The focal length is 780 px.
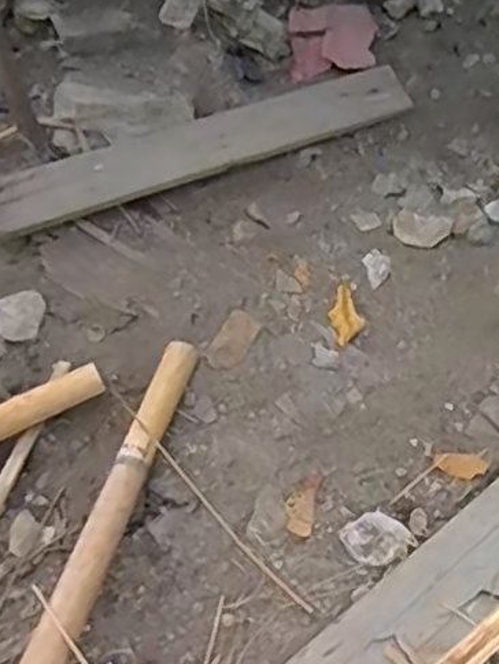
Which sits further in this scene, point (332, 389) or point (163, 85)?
point (163, 85)

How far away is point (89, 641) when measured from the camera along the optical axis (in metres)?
0.81

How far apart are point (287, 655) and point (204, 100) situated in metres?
0.74

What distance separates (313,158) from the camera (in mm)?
1083

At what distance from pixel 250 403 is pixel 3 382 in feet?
0.97

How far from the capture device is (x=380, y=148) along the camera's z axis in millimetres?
1084

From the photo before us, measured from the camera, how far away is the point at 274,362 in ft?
3.09

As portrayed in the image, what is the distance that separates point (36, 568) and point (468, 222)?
673 millimetres

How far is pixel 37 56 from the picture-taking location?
116.4cm

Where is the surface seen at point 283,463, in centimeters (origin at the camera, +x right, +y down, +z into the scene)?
(4.0, 14.8, 88.4)

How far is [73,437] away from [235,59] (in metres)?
0.60

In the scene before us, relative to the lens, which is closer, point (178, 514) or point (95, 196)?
point (178, 514)

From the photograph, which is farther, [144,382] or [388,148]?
[388,148]

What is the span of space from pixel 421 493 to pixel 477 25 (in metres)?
0.73

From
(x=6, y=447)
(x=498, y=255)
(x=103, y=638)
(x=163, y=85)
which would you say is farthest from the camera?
(x=163, y=85)

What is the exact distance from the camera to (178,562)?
33.37 inches

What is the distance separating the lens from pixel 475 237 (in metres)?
1.01

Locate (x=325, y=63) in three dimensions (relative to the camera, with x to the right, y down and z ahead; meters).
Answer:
(0.115, -0.398, 1.149)

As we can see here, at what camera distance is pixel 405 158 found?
107.1 centimetres

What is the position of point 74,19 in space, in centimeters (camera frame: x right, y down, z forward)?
(-25.4, -46.0, 117.0)

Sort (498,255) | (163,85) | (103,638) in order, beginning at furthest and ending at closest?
(163,85) > (498,255) > (103,638)

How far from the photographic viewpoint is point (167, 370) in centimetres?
90.9

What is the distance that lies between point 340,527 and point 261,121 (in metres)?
0.58
